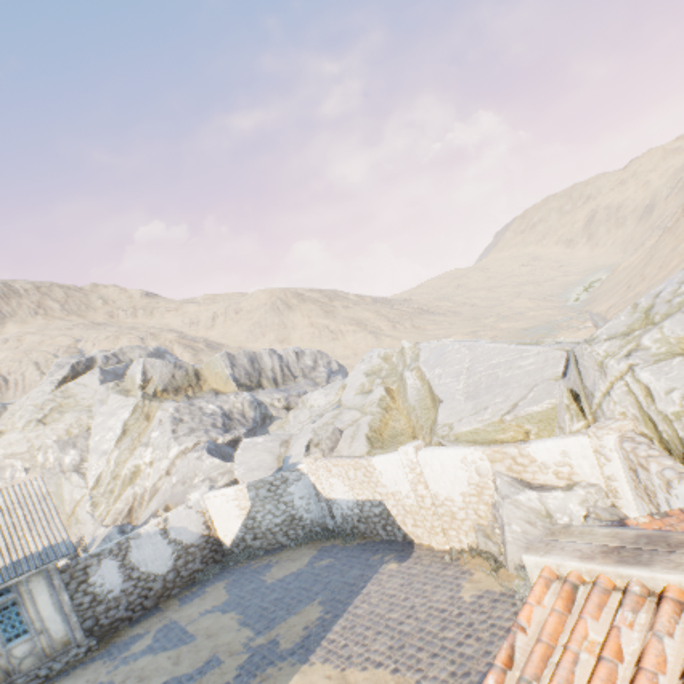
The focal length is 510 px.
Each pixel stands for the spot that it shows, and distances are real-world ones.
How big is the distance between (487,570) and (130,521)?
85.1ft

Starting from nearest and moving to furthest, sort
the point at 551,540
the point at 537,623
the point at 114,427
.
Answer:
the point at 537,623
the point at 551,540
the point at 114,427

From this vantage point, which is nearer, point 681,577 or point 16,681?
point 681,577

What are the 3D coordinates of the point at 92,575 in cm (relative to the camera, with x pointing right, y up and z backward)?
(-896, -853, -1851)

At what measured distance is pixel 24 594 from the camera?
17.0 metres

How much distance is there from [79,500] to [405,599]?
3404cm

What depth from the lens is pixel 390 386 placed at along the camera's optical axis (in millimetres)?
26591

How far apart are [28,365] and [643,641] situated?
9117cm

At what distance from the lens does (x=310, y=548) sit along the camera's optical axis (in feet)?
63.9

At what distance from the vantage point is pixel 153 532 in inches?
808

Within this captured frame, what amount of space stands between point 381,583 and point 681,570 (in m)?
13.0

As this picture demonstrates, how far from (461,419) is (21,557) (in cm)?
1543

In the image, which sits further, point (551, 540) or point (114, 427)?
point (114, 427)

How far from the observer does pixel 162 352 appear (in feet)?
207

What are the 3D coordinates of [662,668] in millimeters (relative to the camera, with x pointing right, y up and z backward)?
(1436, -1469, -2107)

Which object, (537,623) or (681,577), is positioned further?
(537,623)

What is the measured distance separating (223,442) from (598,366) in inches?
1018

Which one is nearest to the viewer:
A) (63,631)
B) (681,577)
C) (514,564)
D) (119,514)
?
(681,577)

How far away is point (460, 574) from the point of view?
12.8m

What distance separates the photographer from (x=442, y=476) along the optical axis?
555 inches

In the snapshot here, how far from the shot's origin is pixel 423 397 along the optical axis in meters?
22.1

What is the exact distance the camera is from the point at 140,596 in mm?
19379

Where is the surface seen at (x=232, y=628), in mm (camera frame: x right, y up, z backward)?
(-3248, -8604, -14892)
